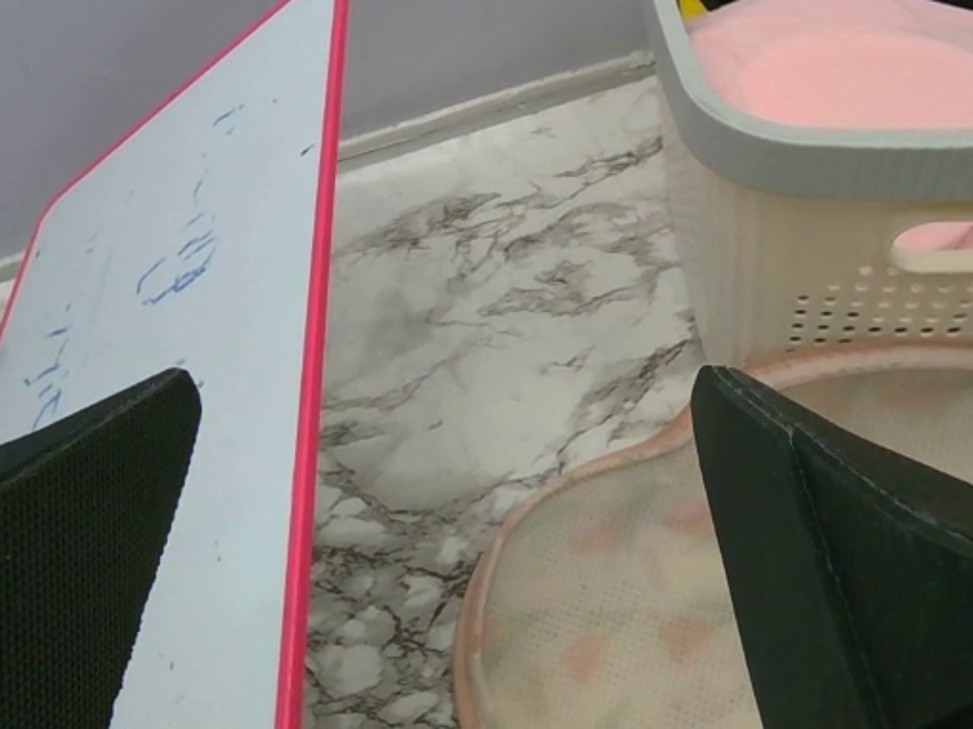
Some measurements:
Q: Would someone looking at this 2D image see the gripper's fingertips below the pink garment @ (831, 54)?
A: yes
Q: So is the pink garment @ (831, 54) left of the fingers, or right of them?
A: right
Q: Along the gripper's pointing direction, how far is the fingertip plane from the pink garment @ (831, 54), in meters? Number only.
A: 0.25
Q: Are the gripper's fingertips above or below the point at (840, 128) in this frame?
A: below
